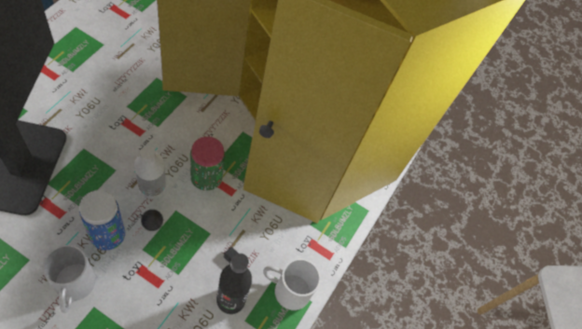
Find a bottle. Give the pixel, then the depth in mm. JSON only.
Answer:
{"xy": [234, 284], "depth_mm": 946}

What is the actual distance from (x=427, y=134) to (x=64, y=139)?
0.790 m

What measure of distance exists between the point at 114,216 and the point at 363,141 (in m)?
0.481

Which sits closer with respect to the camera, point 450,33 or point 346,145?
point 450,33

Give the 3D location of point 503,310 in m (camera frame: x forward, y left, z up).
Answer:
(2.156, -0.834, -0.576)

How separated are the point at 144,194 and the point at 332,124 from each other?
0.481 meters

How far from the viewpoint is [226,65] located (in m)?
1.247

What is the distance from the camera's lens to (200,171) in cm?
113.2

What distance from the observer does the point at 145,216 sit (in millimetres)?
1111

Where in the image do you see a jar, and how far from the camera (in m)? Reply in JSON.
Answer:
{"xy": [102, 220], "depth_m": 0.986}

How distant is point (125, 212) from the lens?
115.4 cm

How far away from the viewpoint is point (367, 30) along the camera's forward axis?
72.3 cm

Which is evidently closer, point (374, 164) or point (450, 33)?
point (450, 33)

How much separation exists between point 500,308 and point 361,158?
1.458 metres

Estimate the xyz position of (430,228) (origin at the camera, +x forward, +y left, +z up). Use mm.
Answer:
(2287, -581, -269)

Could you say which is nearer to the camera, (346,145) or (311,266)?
(346,145)

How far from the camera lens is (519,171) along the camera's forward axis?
2508mm

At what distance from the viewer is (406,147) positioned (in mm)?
1117

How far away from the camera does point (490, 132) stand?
2594mm
